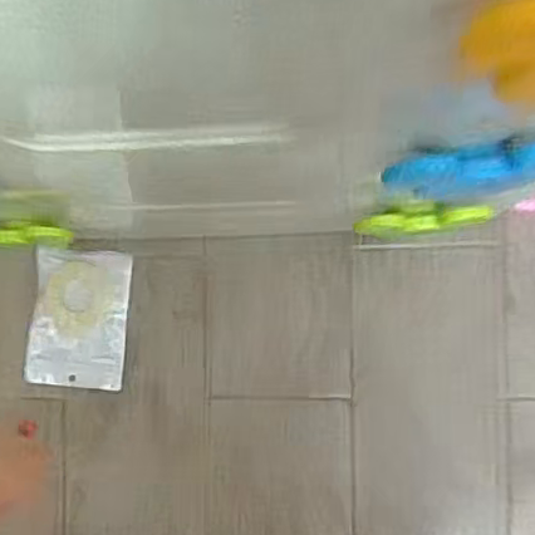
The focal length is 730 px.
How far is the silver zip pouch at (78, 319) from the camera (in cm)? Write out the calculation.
Opposite edges: (85, 251), (72, 388)
Actual size ≈ 14.4 cm
Apparent size = √((85 - 72)² + (388 - 251)²) = 138 px
Depth = focal length · actual size / apparent size = 730 · 14.4 / 138 = 76.2 cm
